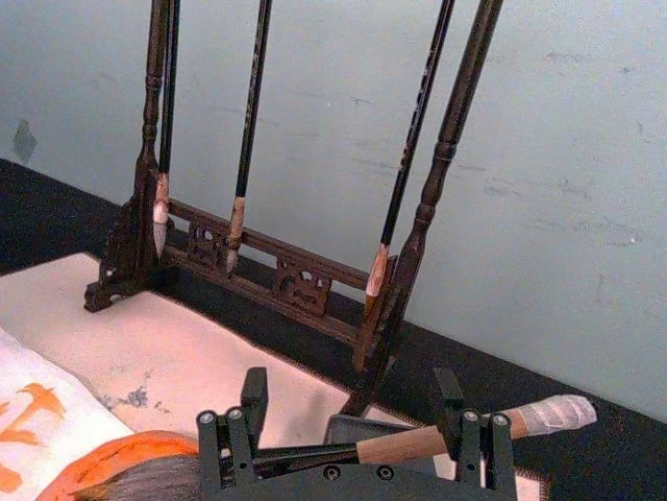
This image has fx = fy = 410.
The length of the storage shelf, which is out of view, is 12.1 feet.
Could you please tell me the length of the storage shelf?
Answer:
The storage shelf is 12.1 feet long.
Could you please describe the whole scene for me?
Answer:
A dark carved wooden rack with long-handled brushes hanging from it stands on a table in front of a pale wall. In the foreground, a white sheet with orange strokes lies on a light mat, and the dark jaws of a gripper are near a wooden handle with a whitish wrapped end.
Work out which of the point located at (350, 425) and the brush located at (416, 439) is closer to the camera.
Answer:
Pretty sure it's the brush.
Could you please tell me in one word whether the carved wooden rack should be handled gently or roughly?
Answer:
Gently
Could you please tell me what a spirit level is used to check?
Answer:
Whether a surface is level
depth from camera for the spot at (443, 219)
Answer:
Approximately 426 millimetres.
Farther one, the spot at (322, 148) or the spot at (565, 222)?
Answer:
Probably the spot at (322, 148).
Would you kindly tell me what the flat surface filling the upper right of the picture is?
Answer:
A pale grey wall
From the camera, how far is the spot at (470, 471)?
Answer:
It's about 117 millimetres away.
